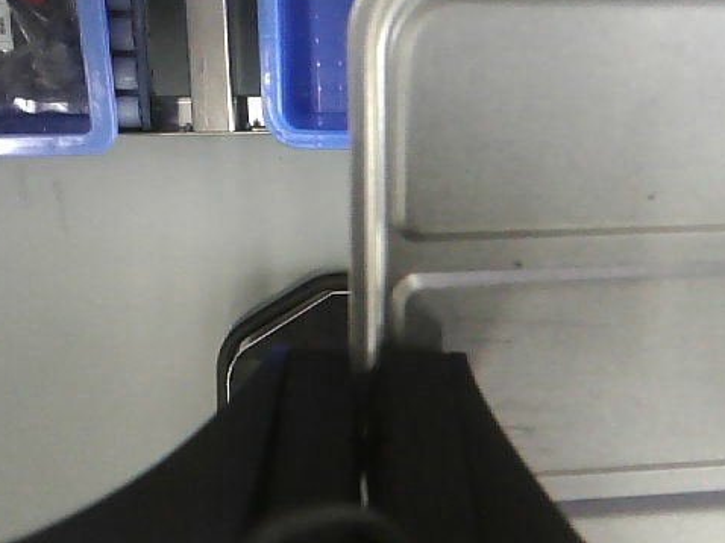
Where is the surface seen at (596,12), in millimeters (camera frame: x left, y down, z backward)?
(-35, -39, -113)

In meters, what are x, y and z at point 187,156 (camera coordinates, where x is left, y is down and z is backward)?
(0.232, -0.152, -0.990)

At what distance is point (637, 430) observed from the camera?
138 millimetres

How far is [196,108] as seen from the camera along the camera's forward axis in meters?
0.726

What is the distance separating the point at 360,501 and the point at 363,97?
0.059m

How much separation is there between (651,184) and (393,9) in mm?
50

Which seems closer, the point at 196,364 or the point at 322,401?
the point at 322,401

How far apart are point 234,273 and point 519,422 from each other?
0.880 m

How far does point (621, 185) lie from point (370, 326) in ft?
0.153

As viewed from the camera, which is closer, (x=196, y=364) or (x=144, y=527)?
(x=144, y=527)

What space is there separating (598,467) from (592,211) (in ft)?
0.161

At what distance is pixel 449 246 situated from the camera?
12.1 cm

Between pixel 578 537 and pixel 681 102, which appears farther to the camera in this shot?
pixel 681 102

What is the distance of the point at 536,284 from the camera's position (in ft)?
0.411

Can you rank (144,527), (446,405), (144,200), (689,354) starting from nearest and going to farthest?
1. (144,527)
2. (446,405)
3. (689,354)
4. (144,200)

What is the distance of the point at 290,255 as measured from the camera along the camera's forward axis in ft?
3.400

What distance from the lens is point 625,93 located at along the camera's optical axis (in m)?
0.117

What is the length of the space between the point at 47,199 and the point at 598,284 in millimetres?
947

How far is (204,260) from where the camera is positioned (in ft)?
3.180

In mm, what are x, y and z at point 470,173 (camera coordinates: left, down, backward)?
(-17, -15, -118)

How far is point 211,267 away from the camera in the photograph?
38.48 inches

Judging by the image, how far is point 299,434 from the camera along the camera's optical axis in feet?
0.313

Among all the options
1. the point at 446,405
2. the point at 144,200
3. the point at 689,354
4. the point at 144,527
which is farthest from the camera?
the point at 144,200
